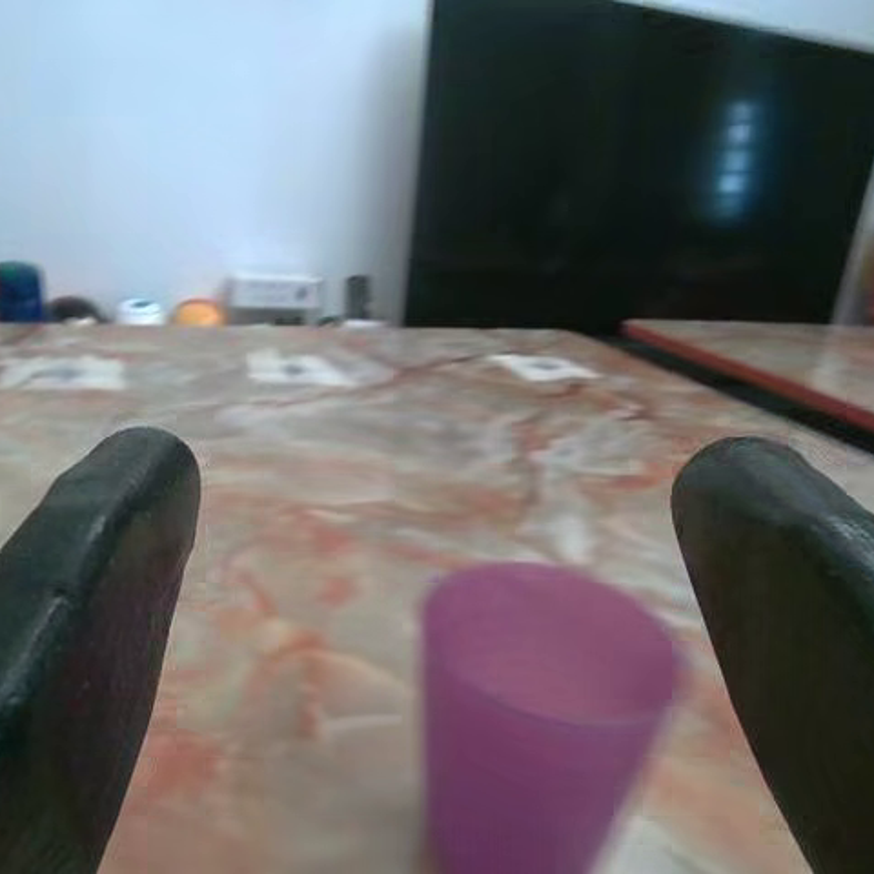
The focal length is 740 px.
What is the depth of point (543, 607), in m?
0.230
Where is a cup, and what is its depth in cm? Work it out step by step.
Position in the image: (536, 720)
Edges: (425, 718), (663, 718)
Size in pixels = 663 - 425 = 238 px
Actual size ~ 6.0 cm
Depth = focal length * actual size / size in pixels = 740 * 6.0 / 238 = 18.7 cm
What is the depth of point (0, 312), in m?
0.889
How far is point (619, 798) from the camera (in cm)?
19.4
